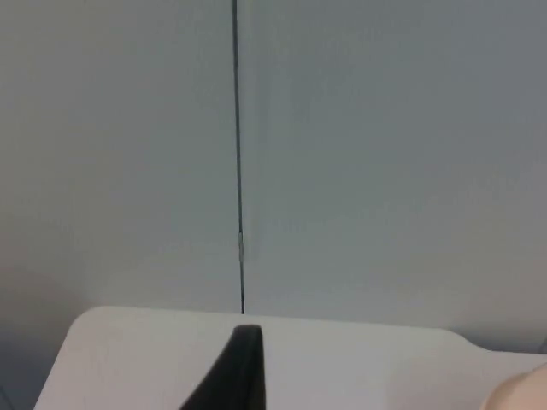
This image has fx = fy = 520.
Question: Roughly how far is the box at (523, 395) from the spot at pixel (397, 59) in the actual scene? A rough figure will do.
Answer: ~0.29 meters

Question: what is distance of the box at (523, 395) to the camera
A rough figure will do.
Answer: ~0.42 meters

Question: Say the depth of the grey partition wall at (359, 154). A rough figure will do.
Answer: ~0.51 meters

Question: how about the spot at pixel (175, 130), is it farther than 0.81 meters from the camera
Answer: No

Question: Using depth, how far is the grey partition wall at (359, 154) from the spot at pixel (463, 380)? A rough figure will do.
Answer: ~0.31 meters

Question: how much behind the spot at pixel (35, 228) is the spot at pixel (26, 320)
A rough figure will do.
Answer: ~0.12 meters

